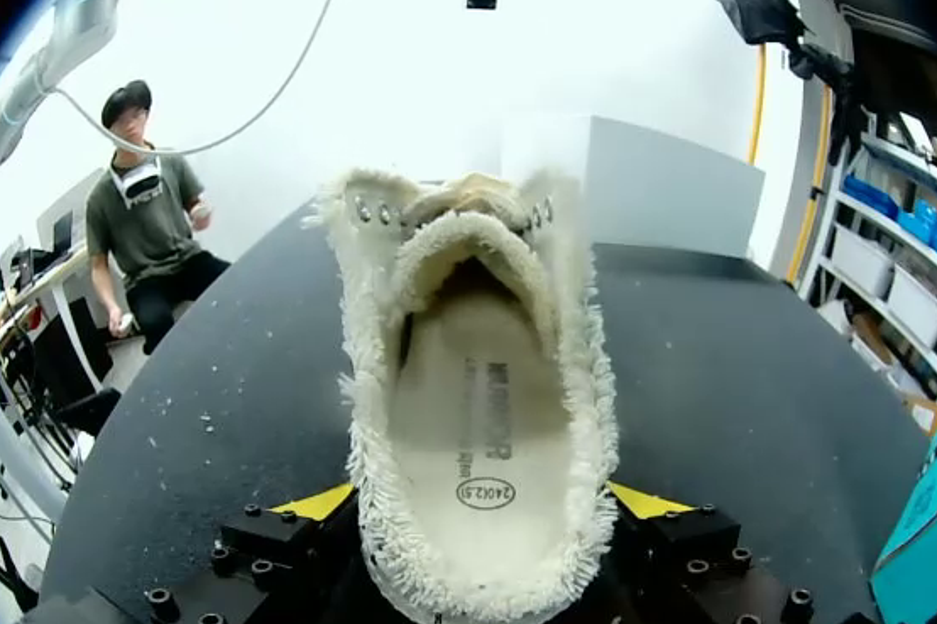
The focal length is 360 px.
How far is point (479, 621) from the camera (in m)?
0.066
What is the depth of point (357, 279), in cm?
10.3
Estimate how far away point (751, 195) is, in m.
0.341
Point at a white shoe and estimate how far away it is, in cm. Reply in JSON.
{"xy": [479, 389], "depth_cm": 13.4}
